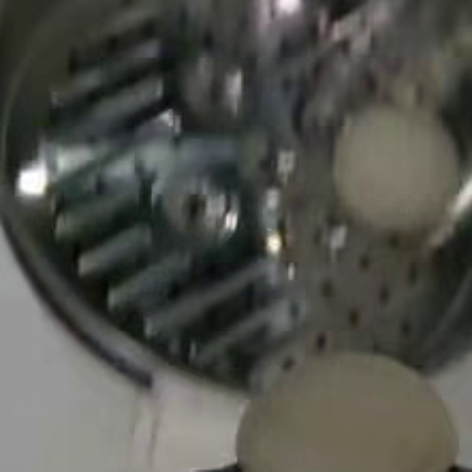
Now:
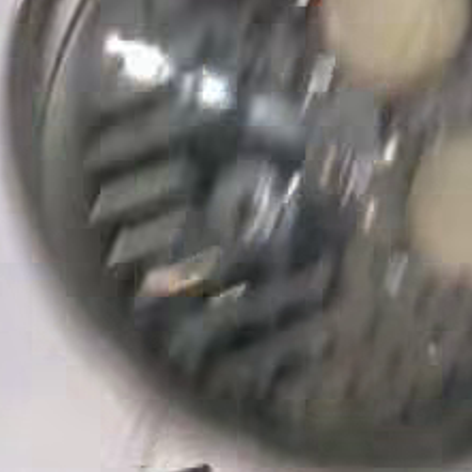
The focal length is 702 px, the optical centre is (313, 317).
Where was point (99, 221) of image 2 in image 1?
[63, 238]
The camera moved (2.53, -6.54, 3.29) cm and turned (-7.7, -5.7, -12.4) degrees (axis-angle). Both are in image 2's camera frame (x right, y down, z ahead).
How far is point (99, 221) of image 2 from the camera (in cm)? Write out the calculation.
Same point in image 1: (63, 238)
Lens distortion: small
With the camera's turn undone = (63, 238) rotated by (7.7, 5.7, 12.4) degrees = (165, 100)
Disparity in y = 100 - 221 = -121 px
Pixels from centre = 100 - 317 = -217 px
Depth = (focal length · move down - pixels from centre · move ahead) / disparity = (702 · (-6.54) - (-217) · 3.29) / (-121) = (-4591.08 - (-713.93)) / (-121) = -3877.15 / (-121) = 32.0 cm
